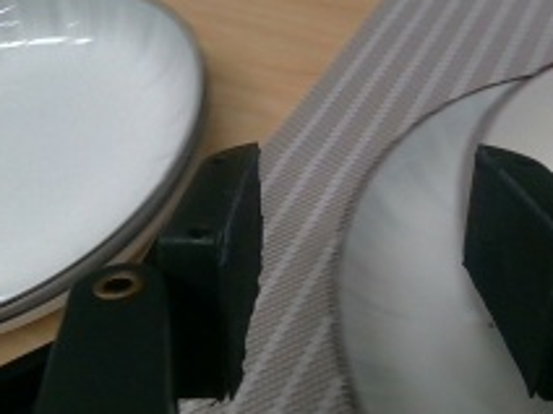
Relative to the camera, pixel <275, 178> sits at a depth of 23.6 centimeters.
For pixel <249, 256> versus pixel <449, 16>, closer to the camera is pixel <249, 256>.
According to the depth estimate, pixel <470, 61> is 25.8 centimeters from the camera.
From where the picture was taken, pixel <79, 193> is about 23.2 centimeters away.
